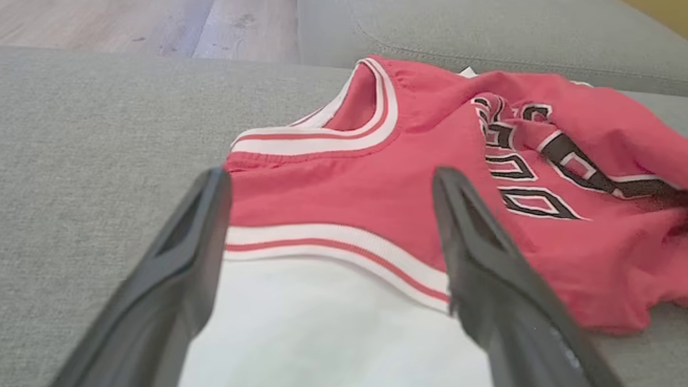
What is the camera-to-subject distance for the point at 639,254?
0.227 meters

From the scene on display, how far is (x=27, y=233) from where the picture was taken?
0.209m

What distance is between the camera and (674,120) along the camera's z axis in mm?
407

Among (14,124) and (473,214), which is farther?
(14,124)

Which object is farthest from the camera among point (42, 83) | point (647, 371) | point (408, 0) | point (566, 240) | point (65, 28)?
point (65, 28)

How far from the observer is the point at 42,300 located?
18.6cm

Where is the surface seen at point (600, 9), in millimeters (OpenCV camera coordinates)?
(387, -277, 755)

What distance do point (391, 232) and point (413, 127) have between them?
0.102m

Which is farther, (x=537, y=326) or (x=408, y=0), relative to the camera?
(x=408, y=0)

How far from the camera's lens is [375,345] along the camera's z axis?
187 millimetres

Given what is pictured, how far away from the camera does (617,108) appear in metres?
0.279

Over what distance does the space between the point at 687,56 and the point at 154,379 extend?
2.685 feet

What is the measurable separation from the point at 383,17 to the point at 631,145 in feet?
1.432

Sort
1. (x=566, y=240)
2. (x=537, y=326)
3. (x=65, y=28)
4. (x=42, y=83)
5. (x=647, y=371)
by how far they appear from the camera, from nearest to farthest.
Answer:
(x=537, y=326) < (x=647, y=371) < (x=566, y=240) < (x=42, y=83) < (x=65, y=28)

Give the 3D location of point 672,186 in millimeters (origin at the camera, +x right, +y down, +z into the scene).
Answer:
(161, -4, 254)

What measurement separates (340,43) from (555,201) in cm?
45.1

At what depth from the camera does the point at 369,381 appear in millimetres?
177

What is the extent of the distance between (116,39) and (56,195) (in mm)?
1207

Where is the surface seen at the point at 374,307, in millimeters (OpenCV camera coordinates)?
(12, 43, 197)

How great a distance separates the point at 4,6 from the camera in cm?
134.4

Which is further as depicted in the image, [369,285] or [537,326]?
[369,285]

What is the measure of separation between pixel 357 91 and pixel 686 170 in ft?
0.596

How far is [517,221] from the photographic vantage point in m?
0.245
